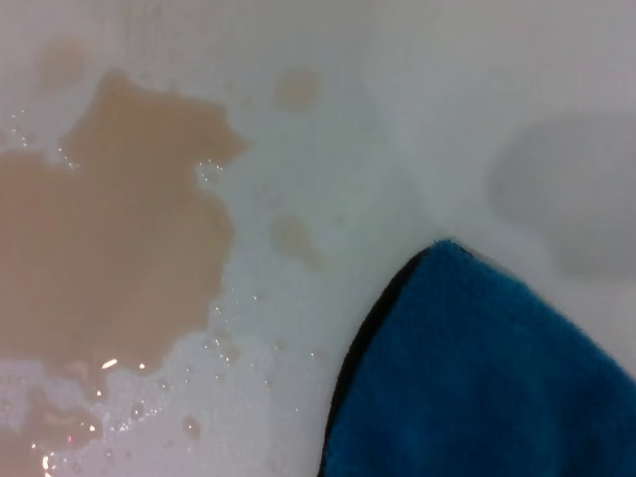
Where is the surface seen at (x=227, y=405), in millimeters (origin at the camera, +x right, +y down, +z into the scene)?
(-31, 57, 216)

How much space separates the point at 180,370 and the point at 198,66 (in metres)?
0.102

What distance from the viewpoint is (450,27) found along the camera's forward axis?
0.718ft

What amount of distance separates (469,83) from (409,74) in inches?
0.86

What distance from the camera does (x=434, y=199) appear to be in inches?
8.77

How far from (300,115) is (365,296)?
0.067m

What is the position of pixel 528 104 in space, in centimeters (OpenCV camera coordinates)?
(7.4, -4.7, 22.4)

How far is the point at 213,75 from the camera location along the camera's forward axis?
0.211 metres

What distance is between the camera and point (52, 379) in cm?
21.2

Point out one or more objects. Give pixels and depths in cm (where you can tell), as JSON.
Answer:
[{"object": "stains", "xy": [103, 241], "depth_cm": 21.0}, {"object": "rag", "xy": [491, 385]}]

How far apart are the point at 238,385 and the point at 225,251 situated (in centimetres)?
4.6

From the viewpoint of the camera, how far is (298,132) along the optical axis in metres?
0.214

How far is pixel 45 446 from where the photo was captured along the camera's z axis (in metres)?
0.211

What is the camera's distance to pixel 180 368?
21.5 centimetres

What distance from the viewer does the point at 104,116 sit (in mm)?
210
